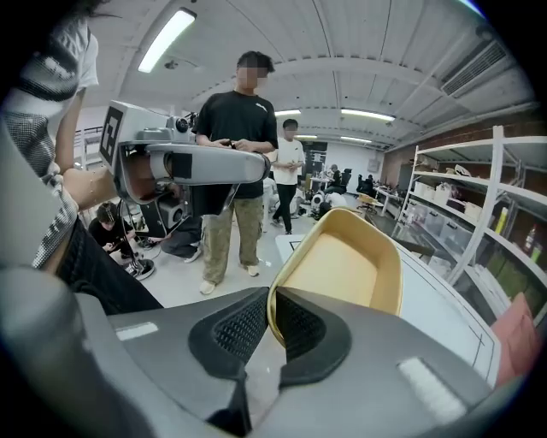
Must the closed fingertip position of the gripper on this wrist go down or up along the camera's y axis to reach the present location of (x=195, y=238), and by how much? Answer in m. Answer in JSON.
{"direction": "down", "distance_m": 0.150}

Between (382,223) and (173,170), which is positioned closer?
(173,170)

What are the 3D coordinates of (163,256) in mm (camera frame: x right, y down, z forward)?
(-1437, 465, 1363)

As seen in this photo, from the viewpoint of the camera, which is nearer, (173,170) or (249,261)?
(173,170)

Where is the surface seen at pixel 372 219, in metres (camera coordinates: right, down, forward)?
(1.056, -0.014, 1.182)

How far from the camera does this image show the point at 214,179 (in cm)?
9.9

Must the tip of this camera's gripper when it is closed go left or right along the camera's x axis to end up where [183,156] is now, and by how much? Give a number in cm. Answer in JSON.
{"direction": "left", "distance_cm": 6.8}

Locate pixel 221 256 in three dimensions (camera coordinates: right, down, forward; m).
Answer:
(-0.436, 0.301, 1.031)

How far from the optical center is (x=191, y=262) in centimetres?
137.1

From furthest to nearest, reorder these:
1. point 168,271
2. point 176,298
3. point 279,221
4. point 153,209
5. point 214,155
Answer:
point 279,221, point 168,271, point 176,298, point 153,209, point 214,155

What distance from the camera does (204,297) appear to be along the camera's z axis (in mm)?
1014

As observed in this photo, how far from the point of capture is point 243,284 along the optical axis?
3.970 ft

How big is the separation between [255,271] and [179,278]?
0.827 meters

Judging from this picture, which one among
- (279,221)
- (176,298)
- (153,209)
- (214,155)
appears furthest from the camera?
(279,221)

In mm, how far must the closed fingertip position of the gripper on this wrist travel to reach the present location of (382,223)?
1516

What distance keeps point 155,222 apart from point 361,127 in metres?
5.817

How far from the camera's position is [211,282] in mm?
1094

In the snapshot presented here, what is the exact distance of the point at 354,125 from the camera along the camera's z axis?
3535 millimetres

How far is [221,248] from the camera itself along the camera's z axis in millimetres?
1001

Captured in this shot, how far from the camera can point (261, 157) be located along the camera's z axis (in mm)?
107

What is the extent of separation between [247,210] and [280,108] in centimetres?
408.5

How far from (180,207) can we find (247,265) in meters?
1.318

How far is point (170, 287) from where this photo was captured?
3.309 ft

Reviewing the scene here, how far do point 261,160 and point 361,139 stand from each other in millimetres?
6199

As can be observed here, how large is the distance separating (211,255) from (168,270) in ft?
2.497

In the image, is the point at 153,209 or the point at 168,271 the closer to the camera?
the point at 153,209

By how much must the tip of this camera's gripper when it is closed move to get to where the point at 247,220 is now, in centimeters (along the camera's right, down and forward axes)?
(-20.3, -5.6, 92.9)
